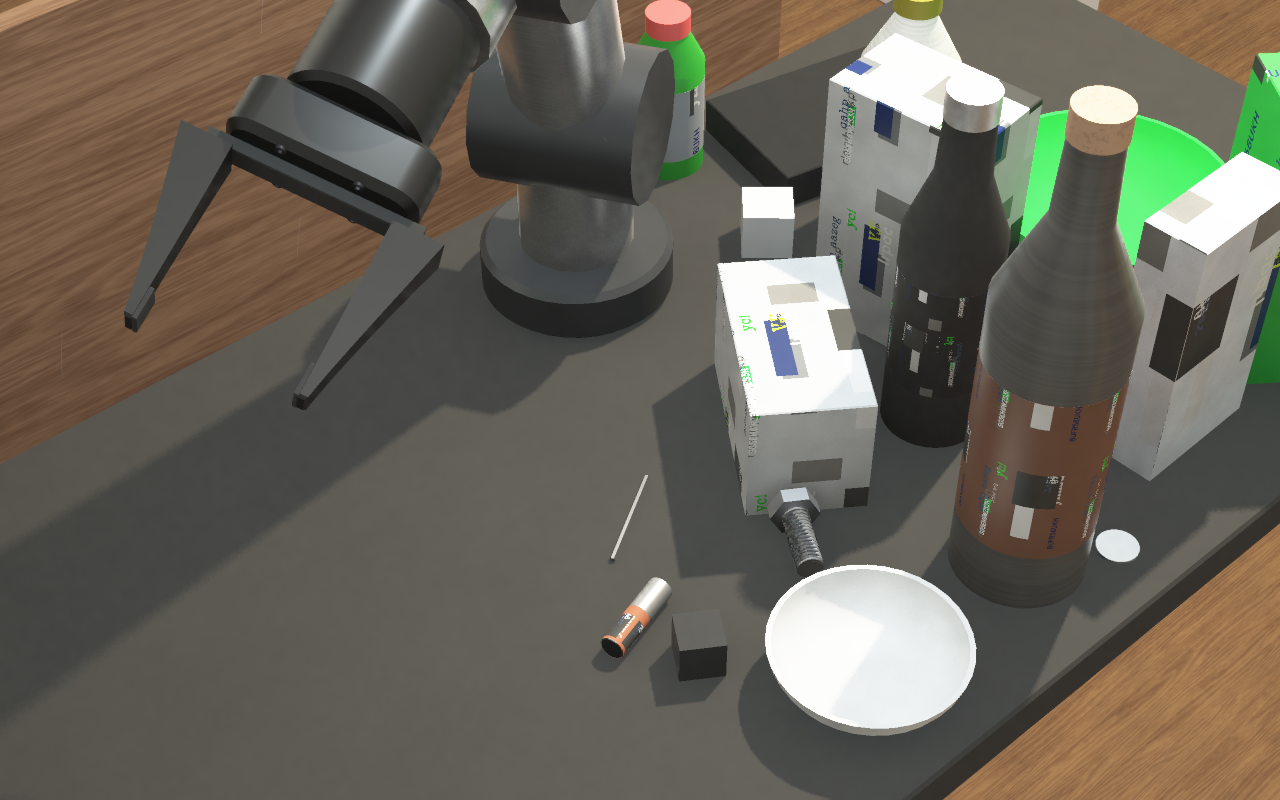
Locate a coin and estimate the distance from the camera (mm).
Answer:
[1117, 546], 1082 mm

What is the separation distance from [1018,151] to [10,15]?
2.139ft

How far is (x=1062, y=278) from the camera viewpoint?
91.4 centimetres

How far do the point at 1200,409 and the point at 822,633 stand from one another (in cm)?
26.8

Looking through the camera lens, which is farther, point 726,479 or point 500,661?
point 726,479

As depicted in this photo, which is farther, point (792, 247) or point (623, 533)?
point (792, 247)

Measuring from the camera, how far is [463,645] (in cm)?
103.5

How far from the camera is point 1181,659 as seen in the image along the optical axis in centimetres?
202.2

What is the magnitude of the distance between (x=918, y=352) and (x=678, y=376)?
0.530 feet

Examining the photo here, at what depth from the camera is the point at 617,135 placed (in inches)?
43.85

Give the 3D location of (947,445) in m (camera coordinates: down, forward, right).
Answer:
(0.027, 1.141, 0.180)

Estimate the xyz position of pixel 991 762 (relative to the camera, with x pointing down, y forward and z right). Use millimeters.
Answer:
(358, 1928, 347)

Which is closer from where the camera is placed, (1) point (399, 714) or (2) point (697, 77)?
(1) point (399, 714)

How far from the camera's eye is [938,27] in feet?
3.902

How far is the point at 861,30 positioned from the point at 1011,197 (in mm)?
373

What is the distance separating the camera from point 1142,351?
1.074 meters

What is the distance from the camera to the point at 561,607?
3.457 feet

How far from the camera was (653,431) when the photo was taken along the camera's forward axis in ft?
3.779
